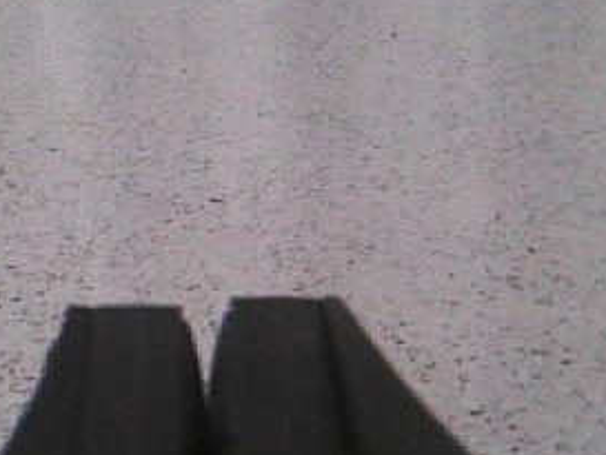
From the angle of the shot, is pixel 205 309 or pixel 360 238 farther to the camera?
pixel 360 238

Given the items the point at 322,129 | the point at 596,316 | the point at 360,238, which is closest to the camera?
the point at 596,316

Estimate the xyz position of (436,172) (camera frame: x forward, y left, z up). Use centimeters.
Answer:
(38.4, -4.6, 1.9)

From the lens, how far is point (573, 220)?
13.95 inches

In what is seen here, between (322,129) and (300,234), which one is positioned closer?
(300,234)

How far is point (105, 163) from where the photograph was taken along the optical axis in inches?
15.66

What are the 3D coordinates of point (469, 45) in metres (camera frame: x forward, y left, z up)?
(0.488, -0.073, 0.080)

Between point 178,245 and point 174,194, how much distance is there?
0.034 meters

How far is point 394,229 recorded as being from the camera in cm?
35.1

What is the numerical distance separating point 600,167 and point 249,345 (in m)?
0.301

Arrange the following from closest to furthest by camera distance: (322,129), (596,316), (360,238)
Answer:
(596,316) → (360,238) → (322,129)

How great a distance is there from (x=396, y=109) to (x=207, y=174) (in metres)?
0.087

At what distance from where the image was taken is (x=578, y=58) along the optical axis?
471 millimetres

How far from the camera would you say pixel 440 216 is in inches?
14.12

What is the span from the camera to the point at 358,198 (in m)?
0.370

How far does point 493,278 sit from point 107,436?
249 millimetres

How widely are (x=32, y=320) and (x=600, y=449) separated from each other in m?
0.152

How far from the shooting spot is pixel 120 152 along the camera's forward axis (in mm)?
405

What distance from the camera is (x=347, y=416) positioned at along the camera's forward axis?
0.092 m

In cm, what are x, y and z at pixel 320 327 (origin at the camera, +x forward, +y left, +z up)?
(10.8, -0.2, -0.9)

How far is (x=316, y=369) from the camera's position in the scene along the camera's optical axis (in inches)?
3.93

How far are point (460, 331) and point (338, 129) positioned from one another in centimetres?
13.2
